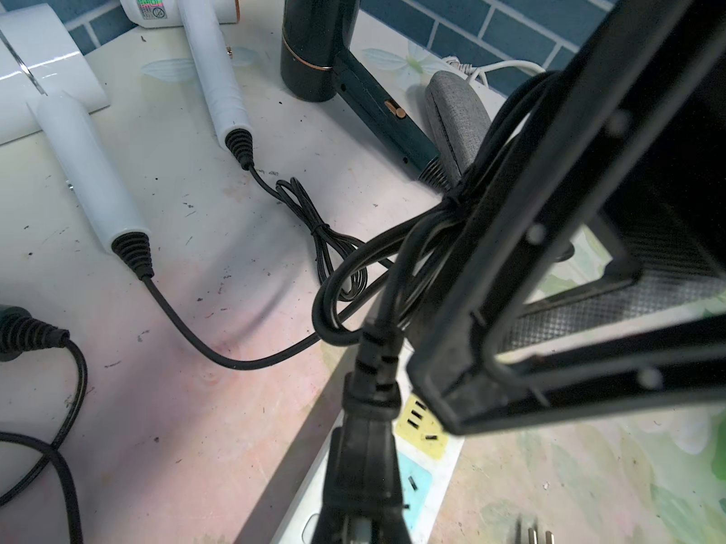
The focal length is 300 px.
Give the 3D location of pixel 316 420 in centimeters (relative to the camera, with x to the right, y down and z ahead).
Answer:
(-3.3, 9.8, 20.8)

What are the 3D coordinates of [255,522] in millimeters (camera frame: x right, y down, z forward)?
(-67, 146, 179)

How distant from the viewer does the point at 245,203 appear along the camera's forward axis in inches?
10.38

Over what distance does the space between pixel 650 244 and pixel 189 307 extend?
0.806ft

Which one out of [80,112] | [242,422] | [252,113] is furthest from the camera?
[252,113]

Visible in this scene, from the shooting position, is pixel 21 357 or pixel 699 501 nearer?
pixel 21 357

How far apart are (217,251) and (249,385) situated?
10.2 centimetres

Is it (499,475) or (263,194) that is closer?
(499,475)

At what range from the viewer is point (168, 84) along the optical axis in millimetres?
297

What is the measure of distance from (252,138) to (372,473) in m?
0.272

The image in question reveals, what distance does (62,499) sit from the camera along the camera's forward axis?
0.539ft

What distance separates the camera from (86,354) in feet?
0.641

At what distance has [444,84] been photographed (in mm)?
325

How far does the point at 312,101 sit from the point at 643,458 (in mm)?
422

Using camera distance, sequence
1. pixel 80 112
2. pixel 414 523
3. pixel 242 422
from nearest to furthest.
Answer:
pixel 414 523
pixel 242 422
pixel 80 112

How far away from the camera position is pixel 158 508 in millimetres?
172

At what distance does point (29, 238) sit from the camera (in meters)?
0.217

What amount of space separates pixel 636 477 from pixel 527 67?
1.405 ft

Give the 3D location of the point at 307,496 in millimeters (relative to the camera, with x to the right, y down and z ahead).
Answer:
(-32, 119, 166)

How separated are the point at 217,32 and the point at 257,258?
0.202m

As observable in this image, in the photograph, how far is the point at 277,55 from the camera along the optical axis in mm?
342

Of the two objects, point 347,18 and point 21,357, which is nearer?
point 21,357

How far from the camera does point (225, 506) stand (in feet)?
0.587
